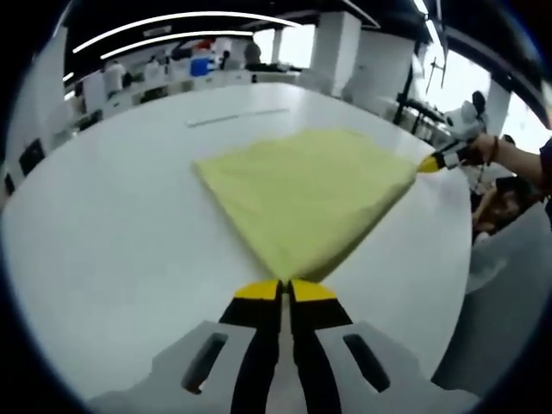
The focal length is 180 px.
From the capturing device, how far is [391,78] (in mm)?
3054

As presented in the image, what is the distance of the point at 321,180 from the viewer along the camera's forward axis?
231mm

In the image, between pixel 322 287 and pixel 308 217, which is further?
pixel 308 217

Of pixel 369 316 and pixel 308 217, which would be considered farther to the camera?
pixel 308 217

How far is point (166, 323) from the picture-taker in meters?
0.09

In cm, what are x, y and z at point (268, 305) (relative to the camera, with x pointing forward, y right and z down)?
(7.9, -0.7, 5.0)

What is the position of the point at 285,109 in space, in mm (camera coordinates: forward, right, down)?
(500, 6, -282)

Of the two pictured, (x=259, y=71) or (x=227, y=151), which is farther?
(x=259, y=71)

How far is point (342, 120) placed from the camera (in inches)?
19.34

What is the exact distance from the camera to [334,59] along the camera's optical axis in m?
3.15

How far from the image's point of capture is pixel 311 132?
0.36 metres

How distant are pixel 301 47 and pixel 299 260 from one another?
5.77 meters

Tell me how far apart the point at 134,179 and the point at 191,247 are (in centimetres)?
16.7

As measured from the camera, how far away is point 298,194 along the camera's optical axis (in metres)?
0.20

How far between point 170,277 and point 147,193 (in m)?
0.13

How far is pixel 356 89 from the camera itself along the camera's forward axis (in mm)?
3545

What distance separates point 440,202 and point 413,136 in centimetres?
47.3

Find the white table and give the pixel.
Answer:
(103, 241)
